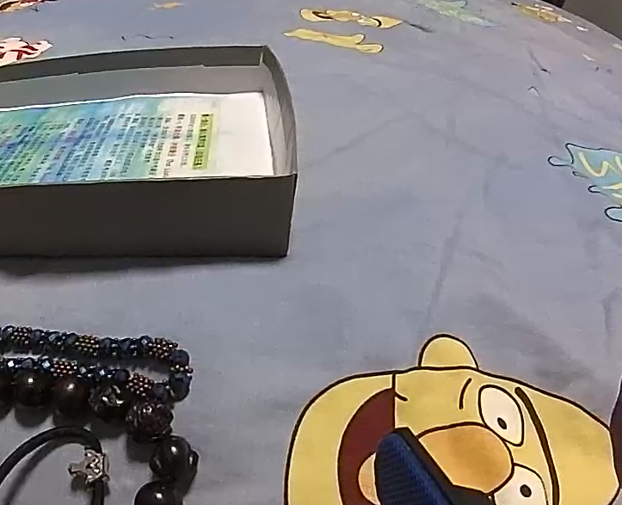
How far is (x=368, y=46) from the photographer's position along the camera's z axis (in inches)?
19.56

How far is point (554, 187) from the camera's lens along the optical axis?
11.64 inches

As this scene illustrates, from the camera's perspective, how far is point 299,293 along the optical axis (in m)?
0.193

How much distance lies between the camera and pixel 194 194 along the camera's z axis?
7.35 inches

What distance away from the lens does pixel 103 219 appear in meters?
0.189

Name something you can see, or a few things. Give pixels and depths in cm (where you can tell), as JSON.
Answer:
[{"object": "black bead bracelet", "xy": [70, 458]}, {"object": "grey tray", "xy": [24, 221], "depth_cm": 18.4}]

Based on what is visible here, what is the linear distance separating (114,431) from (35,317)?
0.057m

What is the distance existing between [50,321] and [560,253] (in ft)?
0.766

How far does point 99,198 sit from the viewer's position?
0.182 m

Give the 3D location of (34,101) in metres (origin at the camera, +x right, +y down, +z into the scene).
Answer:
(-0.192, -0.114, 0.334)

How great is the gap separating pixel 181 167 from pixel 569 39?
739 mm

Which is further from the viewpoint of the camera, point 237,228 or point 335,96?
point 335,96

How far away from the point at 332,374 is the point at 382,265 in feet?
0.179

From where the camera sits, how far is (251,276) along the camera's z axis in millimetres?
198

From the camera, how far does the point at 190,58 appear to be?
0.338 meters

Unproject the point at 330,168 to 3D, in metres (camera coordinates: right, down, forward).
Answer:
(0.011, -0.044, 0.279)

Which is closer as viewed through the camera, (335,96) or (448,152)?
(448,152)

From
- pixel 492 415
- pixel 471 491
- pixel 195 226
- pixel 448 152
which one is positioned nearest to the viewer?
pixel 471 491
